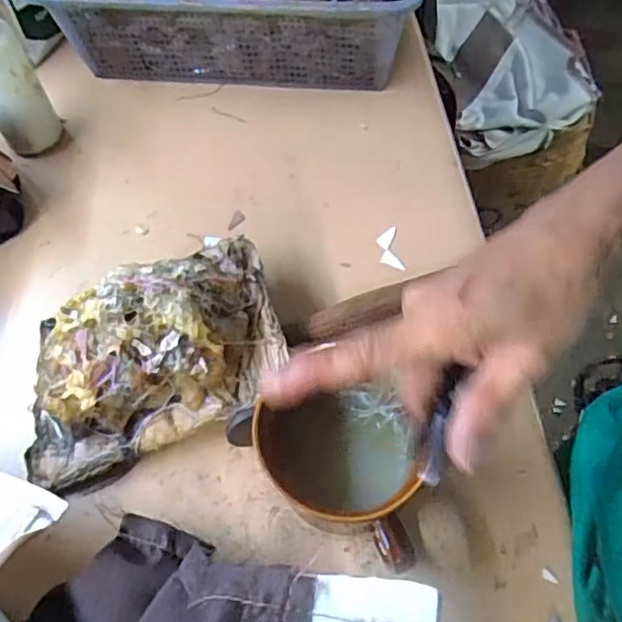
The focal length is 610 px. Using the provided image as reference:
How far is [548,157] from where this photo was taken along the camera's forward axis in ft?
3.533

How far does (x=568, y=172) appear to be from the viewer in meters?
1.157

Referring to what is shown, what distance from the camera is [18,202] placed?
1.437ft

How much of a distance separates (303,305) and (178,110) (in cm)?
23.3

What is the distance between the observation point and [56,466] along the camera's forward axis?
345 millimetres

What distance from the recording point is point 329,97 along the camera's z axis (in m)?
0.507

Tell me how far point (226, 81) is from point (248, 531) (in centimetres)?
37.0

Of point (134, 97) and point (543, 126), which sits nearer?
point (134, 97)

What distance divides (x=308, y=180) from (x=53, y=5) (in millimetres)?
237

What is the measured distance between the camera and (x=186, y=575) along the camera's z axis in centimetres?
26.9

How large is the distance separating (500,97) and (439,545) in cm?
91.9

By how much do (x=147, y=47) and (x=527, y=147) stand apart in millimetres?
713

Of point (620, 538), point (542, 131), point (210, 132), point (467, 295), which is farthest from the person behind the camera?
point (542, 131)

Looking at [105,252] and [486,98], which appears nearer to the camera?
[105,252]

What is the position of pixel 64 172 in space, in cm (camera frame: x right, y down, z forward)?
(-19.7, -11.1, 48.3)

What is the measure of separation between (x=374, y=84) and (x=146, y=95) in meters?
0.198

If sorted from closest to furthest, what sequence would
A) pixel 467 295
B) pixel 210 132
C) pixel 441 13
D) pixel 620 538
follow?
pixel 467 295 < pixel 620 538 < pixel 210 132 < pixel 441 13

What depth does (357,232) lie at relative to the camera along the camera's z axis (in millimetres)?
434

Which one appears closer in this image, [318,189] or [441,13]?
[318,189]

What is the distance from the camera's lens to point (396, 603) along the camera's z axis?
178 millimetres

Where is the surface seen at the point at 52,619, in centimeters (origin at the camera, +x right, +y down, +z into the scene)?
(-12.4, 14.8, 29.4)

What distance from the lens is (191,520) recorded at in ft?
1.095

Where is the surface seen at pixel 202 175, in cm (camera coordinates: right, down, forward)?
(-8.4, -10.5, 46.7)
